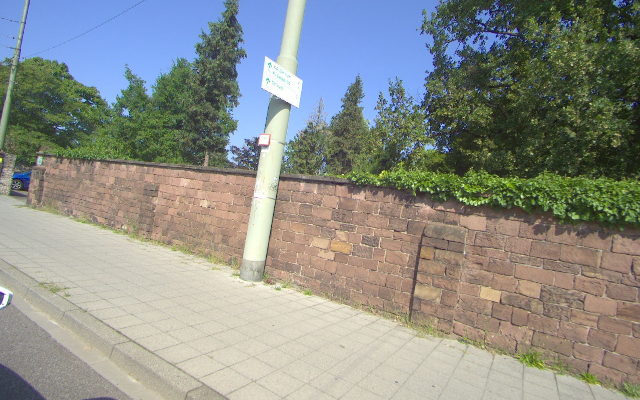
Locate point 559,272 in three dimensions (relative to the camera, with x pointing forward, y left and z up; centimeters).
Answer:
(390, -283, -72)

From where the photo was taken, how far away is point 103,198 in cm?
986

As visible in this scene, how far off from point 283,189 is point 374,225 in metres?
1.94

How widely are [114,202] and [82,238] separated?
207cm

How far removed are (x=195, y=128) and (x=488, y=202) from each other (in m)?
15.4

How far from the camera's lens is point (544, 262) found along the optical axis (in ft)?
13.0

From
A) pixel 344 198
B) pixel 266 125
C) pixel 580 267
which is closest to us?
pixel 580 267

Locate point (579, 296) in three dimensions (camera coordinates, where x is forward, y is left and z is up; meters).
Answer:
(3.77, -2.96, -0.97)

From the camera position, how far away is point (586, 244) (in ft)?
12.4

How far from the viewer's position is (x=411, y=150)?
1201 cm

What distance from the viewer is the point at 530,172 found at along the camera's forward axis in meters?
9.39

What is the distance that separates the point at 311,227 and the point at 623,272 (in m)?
4.13

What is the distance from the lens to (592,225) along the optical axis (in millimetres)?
3782

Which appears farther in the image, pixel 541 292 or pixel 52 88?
pixel 52 88

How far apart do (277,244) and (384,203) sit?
221cm

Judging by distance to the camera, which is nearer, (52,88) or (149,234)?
(149,234)

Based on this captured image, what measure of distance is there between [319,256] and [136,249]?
14.2 ft

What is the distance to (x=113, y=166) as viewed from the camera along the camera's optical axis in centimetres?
977

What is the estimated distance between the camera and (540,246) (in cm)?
402

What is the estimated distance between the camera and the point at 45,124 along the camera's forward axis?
33125 mm

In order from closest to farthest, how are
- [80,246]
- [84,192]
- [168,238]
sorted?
[80,246]
[168,238]
[84,192]

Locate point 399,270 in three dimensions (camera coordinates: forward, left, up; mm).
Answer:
(4874, -1161, -876)

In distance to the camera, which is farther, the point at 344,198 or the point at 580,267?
the point at 344,198
